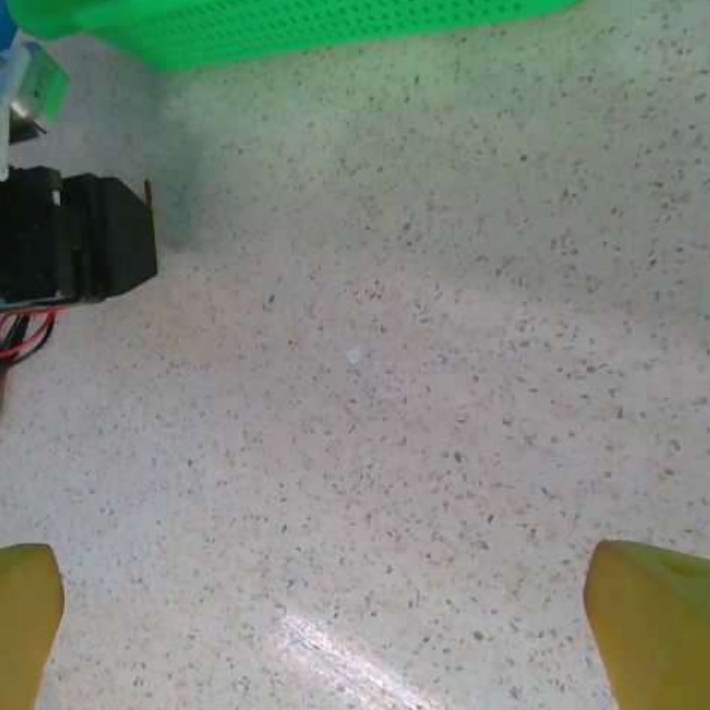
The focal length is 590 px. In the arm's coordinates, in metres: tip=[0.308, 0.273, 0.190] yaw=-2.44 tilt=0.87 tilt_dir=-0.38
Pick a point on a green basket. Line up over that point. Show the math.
Green basket: pixel (171, 27)
Going straight down, the gripper lands at: (526, 542)
Gap right in the image ≈ -0.149 m
Gap up in the image ≈ 0.275 m
Image right, in the arm's axes = (cos(yaw), sin(yaw)) = (cos(-2.44), sin(-2.44)) = (-0.764, -0.645)
Image up, in the arm's axes = (-sin(yaw), cos(yaw)) = (0.645, -0.764)
Move = gap right * image right + gap up * image up = -0.149 * (-0.764, -0.645) + 0.275 * (0.645, -0.764) = (0.291, -0.114) m
Target = tip + move = (0.308, 0.273) + (0.291, -0.114) = (0.599, 0.159) m
Distance to move = sqrt(0.291^2 + (-0.114)^2) = 0.313 m
Lined up to begin with (within 0.02 m)? 0.313 >= 0.02, so no
